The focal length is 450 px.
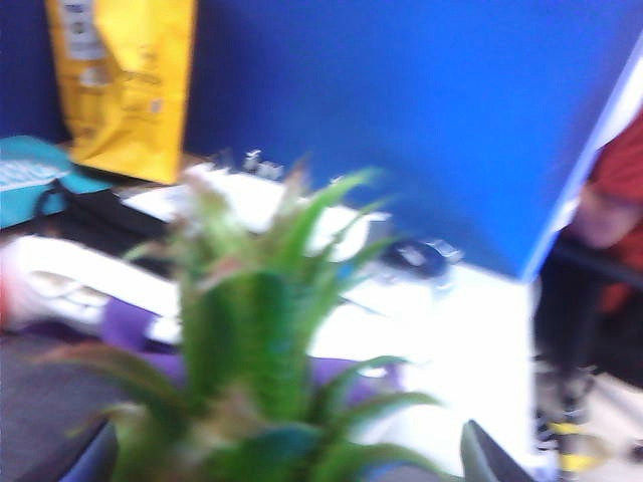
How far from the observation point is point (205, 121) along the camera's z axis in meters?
0.518

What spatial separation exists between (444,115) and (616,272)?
30.8 centimetres

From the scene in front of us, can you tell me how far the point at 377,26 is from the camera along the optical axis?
415 mm

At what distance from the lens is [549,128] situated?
0.400m

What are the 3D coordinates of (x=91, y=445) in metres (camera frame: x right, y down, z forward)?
(-0.044, 0.037, 0.084)

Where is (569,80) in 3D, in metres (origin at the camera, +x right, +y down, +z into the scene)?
(0.198, -0.134, 0.380)

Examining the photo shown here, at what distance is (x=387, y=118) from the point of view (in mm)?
448

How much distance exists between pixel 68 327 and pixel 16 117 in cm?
31.2

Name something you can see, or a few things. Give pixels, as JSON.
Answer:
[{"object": "blurred green crown", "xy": [260, 342]}]

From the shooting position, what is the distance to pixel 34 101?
0.491m

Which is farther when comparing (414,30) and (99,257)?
(414,30)

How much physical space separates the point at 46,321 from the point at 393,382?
227 millimetres

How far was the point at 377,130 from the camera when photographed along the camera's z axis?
457 mm

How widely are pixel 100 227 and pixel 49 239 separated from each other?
4.6cm

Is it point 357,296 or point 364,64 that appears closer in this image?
point 357,296

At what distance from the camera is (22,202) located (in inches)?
14.75

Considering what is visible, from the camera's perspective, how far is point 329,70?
0.448m
